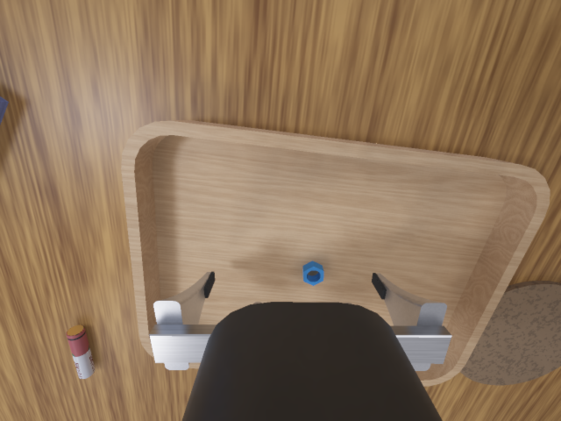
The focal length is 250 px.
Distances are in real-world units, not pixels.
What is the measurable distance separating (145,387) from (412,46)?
0.303 m

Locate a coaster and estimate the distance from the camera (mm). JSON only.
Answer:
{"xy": [520, 336], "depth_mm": 186}

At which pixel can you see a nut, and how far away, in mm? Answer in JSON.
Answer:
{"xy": [313, 278], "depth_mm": 165}

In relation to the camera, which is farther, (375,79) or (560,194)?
(560,194)

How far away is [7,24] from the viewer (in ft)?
0.393

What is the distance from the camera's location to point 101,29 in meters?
0.120

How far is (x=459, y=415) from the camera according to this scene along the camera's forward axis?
22.5 cm

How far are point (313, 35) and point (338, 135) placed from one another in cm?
4.9

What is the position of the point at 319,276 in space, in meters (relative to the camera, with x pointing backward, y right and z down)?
(-0.162, 0.025, 0.043)

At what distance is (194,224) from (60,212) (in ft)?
0.272

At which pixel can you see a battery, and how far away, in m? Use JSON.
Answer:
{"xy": [81, 351], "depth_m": 0.183}

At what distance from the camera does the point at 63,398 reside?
0.707 ft

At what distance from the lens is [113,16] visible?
0.389ft

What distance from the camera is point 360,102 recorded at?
0.132 meters

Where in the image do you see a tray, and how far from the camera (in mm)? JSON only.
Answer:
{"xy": [323, 223], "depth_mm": 154}

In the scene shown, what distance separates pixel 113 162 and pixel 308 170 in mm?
111

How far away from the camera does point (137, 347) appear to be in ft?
0.638

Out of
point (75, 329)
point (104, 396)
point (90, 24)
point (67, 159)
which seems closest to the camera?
point (90, 24)

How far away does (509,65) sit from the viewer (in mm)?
127

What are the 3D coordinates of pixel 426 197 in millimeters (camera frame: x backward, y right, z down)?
(-148, 86, -8)

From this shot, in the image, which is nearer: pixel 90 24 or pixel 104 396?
pixel 90 24
